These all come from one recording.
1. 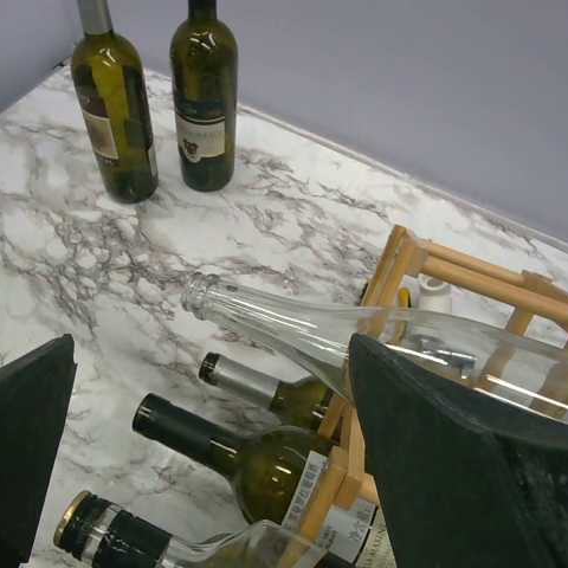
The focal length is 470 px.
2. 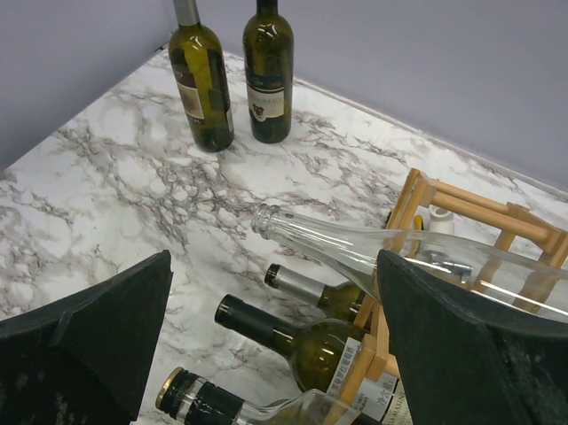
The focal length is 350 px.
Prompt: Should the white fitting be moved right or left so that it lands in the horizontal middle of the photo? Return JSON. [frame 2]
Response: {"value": "left"}

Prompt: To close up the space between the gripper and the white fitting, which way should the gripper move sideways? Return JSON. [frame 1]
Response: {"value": "right"}

